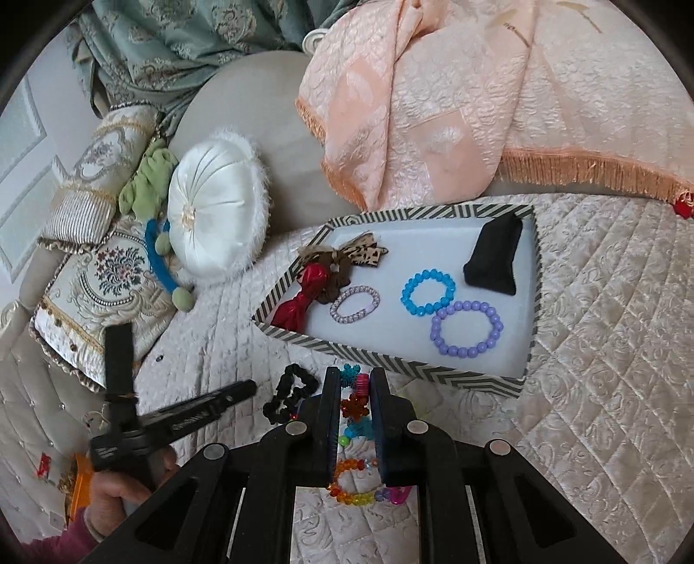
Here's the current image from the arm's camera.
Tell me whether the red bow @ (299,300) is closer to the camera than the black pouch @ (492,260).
no
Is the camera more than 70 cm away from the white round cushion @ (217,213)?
no
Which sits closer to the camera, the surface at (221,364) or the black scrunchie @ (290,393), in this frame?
the black scrunchie @ (290,393)
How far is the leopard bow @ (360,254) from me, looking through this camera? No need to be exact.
37 cm
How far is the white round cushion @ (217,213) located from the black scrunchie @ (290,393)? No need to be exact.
43 cm
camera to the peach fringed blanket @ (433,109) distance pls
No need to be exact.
30 cm
